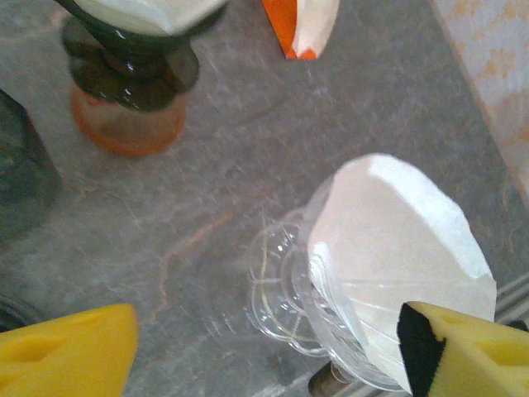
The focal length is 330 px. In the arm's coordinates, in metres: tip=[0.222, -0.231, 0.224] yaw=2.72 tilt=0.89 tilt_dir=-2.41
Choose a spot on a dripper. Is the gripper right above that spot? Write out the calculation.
Dripper: at (285, 289)
Going straight down, the gripper lands at: (157, 318)
Gap right in the image ~ 0.125 m
Gap up in the image ~ 0.027 m
Image right, in the arm's axes = (cos(yaw), sin(yaw)) = (cos(2.72), sin(2.72)) = (-0.912, 0.409)
Image up, in the arm's axes = (-sin(yaw), cos(yaw)) = (-0.409, -0.912)
Move = gap right * image right + gap up * image up = 0.125 * (-0.912, 0.409) + 0.027 * (-0.409, -0.912) = (-0.125, 0.027) m
New position = tip + move = (0.222, -0.231) + (-0.125, 0.027) = (0.097, -0.204) m
Distance to move = sqrt((-0.125)**2 + 0.027**2) = 0.128 m
Lined up (within 0.02 m)? 0.128 >= 0.02, so no
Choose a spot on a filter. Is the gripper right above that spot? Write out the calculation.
Filter: at (397, 240)
Going straight down, the gripper lands at: (157, 318)
Gap right in the image ~ 0.093 m
Gap up in the image ~ 0.037 m
Image right, in the arm's axes = (cos(yaw), sin(yaw)) = (cos(2.72), sin(2.72)) = (-0.912, 0.409)
Image up, in the arm's axes = (-sin(yaw), cos(yaw)) = (-0.409, -0.912)
Move = gap right * image right + gap up * image up = 0.093 * (-0.912, 0.409) + 0.037 * (-0.409, -0.912) = (-0.100, 0.004) m
New position = tip + move = (0.222, -0.231) + (-0.100, 0.004) = (0.122, -0.227) m
Distance to move = sqrt((-0.100)**2 + 0.004**2) = 0.100 m
Lined up (within 0.02 m)? 0.100 >= 0.02, so no
